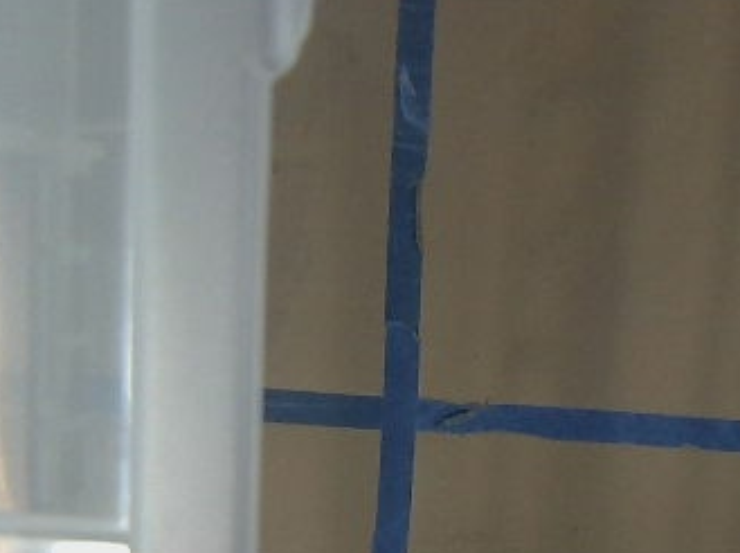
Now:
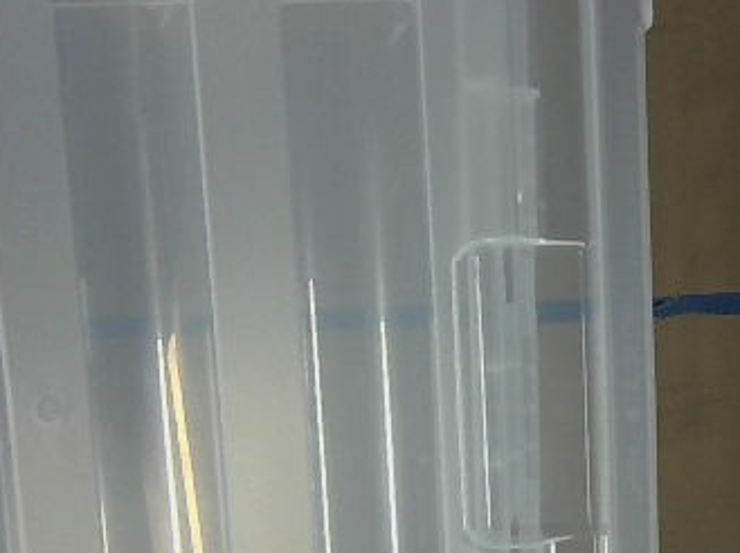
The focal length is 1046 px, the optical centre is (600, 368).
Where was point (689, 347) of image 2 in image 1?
[494, 481]
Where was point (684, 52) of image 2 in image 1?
[532, 34]
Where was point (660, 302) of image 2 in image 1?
[458, 410]
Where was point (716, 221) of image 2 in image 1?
[554, 299]
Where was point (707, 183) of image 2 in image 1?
[547, 240]
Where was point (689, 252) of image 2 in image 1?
[508, 342]
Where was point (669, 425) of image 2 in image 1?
out of view
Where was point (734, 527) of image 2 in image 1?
out of view
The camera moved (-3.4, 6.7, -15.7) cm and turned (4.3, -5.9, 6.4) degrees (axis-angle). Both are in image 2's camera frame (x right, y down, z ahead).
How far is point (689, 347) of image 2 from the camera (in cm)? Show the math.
Match in image 1: (494, 481)
Lens distortion: small
Without the rotation = (494, 481) rotated by (-4.3, 5.9, -6.4) degrees = (619, 566)
Shift in y = 566 - 347 = 219 px
Pixels from centre = 566 - 368 = 198 px
Depth = (focal length × move down - pixels from centre × move ahead) / shift = (1046 × 6.7 - 198 × (-15.7)) / 219 = (7008.2 - (-3108.6)) / 219 = 10116.8 / 219 = 46.2 cm
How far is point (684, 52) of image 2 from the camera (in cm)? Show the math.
Match in image 1: (532, 34)
Lens distortion: small
Without the rotation = (532, 34) rotated by (-4.3, 5.9, -6.4) degrees = (608, 123)
Shift in x = 608 - 684 = -76 px
Pixels from centre = 608 - 600 = 8 px
Depth = (focal length × move right - pixels from centre × move ahead) / shift = (1046 × (-3.4) - 8 × (-15.7)) / (-76) = (-3556.4 - (-125.6)) / (-76) = -3430.8 / (-76) = 45.1 cm
